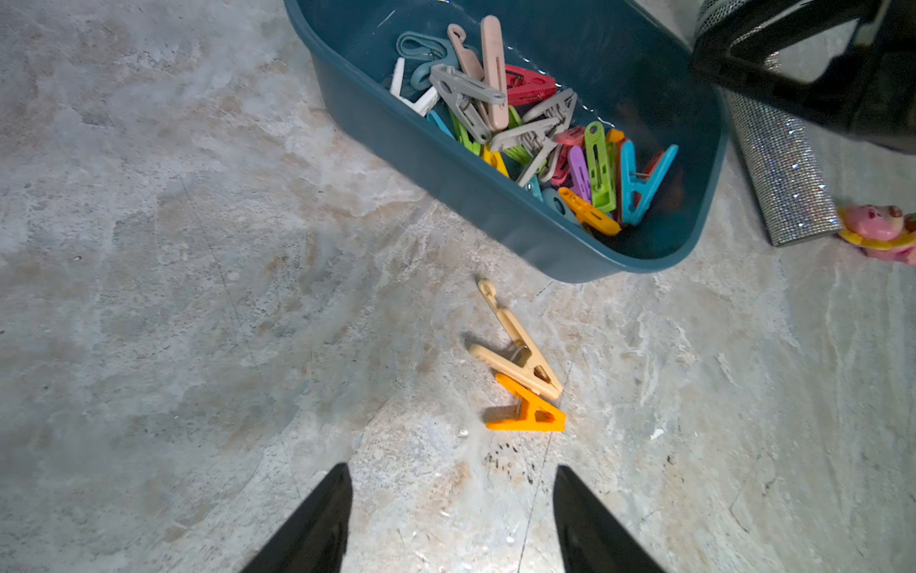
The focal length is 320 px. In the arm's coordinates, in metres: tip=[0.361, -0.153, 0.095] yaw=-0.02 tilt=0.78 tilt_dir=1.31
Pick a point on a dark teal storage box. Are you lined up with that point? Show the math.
Dark teal storage box: pixel (445, 173)
Spot straight below the gripper: (416, 435)
Error right in the picture: about 0.007 m
Error up in the picture: about 0.124 m
Picture right, in the arm's axes = (cos(yaw), sin(yaw)) = (cos(-0.02), sin(-0.02)) = (1.000, -0.020)
Picture up, in the arm's axes = (-sin(yaw), cos(yaw)) = (0.020, 1.000)
Move = error right * picture right + error up * picture up = 0.007 * (1.000, -0.020) + 0.124 * (0.020, 1.000) = (0.009, 0.124) m
New position = tip + move = (0.361, -0.153) + (0.009, 0.124) = (0.370, -0.029) m
Distance to move = sqrt(0.009^2 + 0.124^2) = 0.124 m
Lined up (within 0.02 m)? 0.124 >= 0.02, so no
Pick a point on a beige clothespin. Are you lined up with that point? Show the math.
Beige clothespin: pixel (530, 347)
Spot straight below the gripper: (416, 435)
Error right in the picture: about 0.064 m
Error up in the picture: about 0.044 m
Picture right, in the arm's axes = (cos(yaw), sin(yaw)) = (cos(-0.02), sin(-0.02)) = (1.000, -0.020)
Picture up, in the arm's axes = (-sin(yaw), cos(yaw)) = (0.020, 1.000)
Move = error right * picture right + error up * picture up = 0.064 * (1.000, -0.020) + 0.044 * (0.020, 1.000) = (0.065, 0.043) m
New position = tip + move = (0.361, -0.153) + (0.065, 0.043) = (0.426, -0.110) m
Distance to move = sqrt(0.065^2 + 0.043^2) = 0.078 m
Lined up (within 0.02 m)? 0.078 >= 0.02, so no
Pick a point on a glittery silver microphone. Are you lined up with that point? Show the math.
Glittery silver microphone: pixel (778, 164)
Spot straight below the gripper: (416, 435)
Error right in the picture: about 0.293 m
Error up in the picture: about 0.190 m
Picture right, in the arm's axes = (cos(yaw), sin(yaw)) = (cos(-0.02), sin(-0.02)) = (1.000, -0.020)
Picture up, in the arm's axes = (-sin(yaw), cos(yaw)) = (0.020, 1.000)
Move = error right * picture right + error up * picture up = 0.293 * (1.000, -0.020) + 0.190 * (0.020, 1.000) = (0.297, 0.184) m
New position = tip + move = (0.361, -0.153) + (0.297, 0.184) = (0.658, 0.031) m
Distance to move = sqrt(0.297^2 + 0.184^2) = 0.349 m
Lined up (within 0.02 m)? 0.349 >= 0.02, so no
